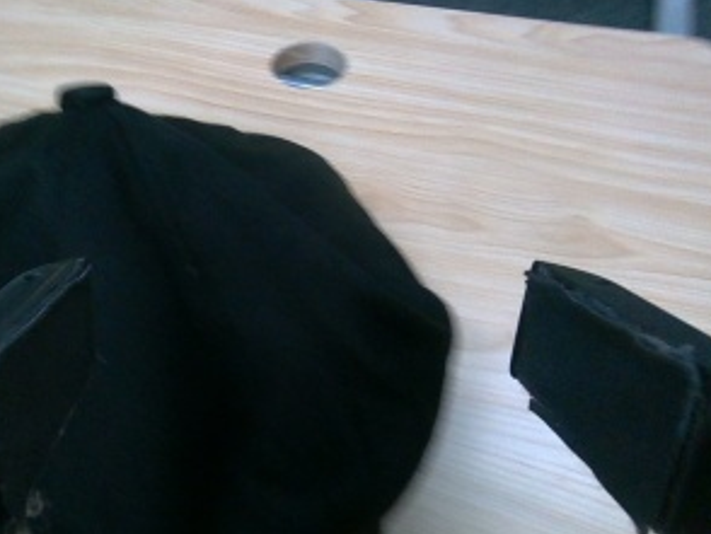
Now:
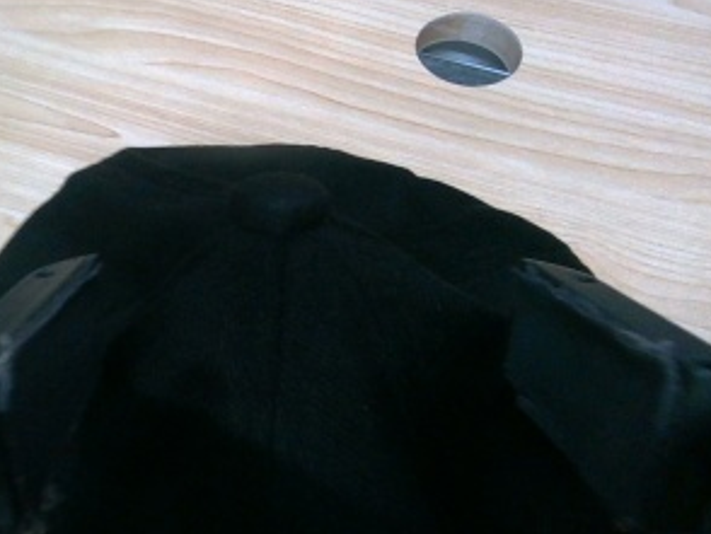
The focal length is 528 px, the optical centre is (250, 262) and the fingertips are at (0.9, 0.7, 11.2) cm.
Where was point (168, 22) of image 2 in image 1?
[92, 58]
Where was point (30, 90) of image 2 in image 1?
out of view
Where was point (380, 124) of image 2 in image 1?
[239, 116]
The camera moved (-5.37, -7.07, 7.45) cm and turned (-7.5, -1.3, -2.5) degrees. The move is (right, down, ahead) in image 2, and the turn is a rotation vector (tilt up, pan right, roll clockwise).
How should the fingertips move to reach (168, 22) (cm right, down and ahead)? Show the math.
Match in image 1: (92, 58)
Lens distortion: small
Corrected for the turn = (92, 58) rotated by (7.5, 1.3, 2.5) degrees = (107, -31)
Disparity in x = 107 - 168 = -61 px
Pixels from centre = 107 - 250 = -143 px
Depth = (focal length * move right - pixels from centre * move ahead) / disparity = (528 * (-5.37) - (-143) * 7.45) / (-61) = (-2835.36 - (-1065.35)) / (-61) = -1770.01 / (-61) = 29.0 cm
Right of the camera ~ -4.6 cm
Down from the camera ~ -13.3 cm
Offset = (right, down, depth) - fingertips = (-4.6, -13.3, 29.0) - (0.9, 0.7, 11.2) = (-5.5, -14.0, 17.8) cm
Between the fingers? no
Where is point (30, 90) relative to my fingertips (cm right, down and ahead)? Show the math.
Match in image 1: out of view, so can't triangulate
Depth ~ 27.0 cm
Right of the camera ~ -11.4 cm
Down from the camera ~ -8.9 cm
Offset = (right, down, depth) - fingertips = (-11.4, -8.9, 27.0) - (0.9, 0.7, 11.2) = (-12.3, -9.6, 15.8) cm
Between the fingers? no
